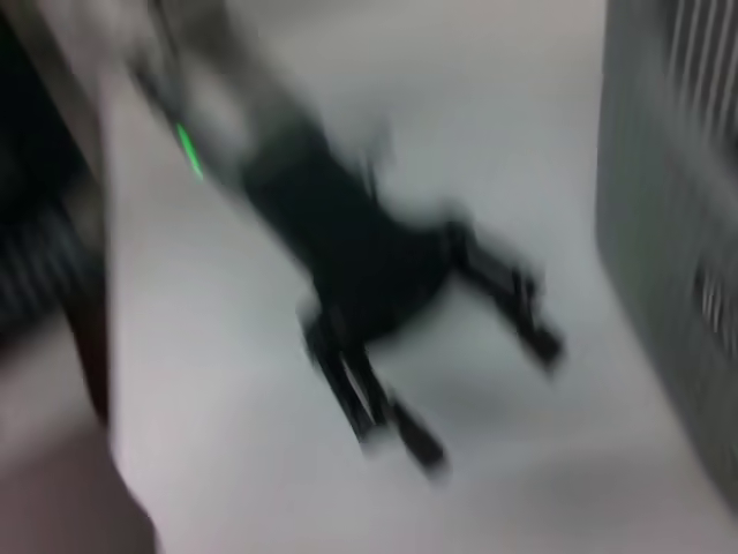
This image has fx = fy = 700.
camera to point (203, 404) distance pls
A. 29.2 cm
B. 14.2 cm
C. 20.4 cm
D. 41.9 cm
D. 41.9 cm
Guess how far the bin wall at (675, 231) is from the lens.
A. 20.7 cm
B. 30.4 cm
B. 30.4 cm
Depth-wise, point (438, 517) or point (346, 391): which comes first?
A. point (438, 517)
B. point (346, 391)
B. point (346, 391)
How far is point (519, 31) located from the bin wall at (675, 231)?
A. 16.4 cm
B. 31.1 cm
B. 31.1 cm
Estimate how far from the lens point (162, 238) is.
A. 26.6 cm
B. 94.8 cm
C. 50.2 cm
C. 50.2 cm
